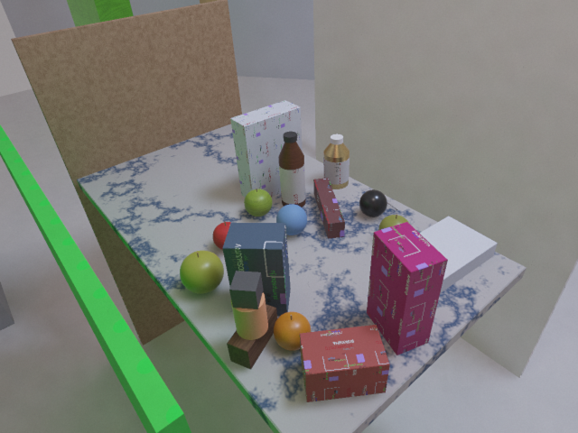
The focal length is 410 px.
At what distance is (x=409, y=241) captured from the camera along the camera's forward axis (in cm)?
58.6

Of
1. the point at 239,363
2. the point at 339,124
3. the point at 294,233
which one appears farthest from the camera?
the point at 339,124

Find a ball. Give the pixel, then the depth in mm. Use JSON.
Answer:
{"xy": [373, 203], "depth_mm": 893}

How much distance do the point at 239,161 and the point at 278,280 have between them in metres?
0.390

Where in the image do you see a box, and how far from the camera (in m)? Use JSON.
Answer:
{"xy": [404, 286], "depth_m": 0.564}

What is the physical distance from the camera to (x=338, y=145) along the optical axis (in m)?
0.980

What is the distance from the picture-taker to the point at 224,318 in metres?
0.722

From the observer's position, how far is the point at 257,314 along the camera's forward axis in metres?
0.598

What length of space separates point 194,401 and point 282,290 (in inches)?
35.88

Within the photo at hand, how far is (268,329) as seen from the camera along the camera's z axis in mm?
667

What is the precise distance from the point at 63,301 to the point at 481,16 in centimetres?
184.2

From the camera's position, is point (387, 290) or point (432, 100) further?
point (432, 100)

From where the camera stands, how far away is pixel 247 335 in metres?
0.619

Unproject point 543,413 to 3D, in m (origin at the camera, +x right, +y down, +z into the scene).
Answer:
(0.792, 0.614, 1.289)

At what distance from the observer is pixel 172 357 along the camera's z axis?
5.004 feet

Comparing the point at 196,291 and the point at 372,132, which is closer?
the point at 196,291

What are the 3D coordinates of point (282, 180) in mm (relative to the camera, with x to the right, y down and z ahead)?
(-15, -81, 942)

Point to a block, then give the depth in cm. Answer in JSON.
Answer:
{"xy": [247, 290], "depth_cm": 57.0}

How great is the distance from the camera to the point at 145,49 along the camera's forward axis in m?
1.109

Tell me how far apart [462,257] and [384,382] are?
0.998 feet
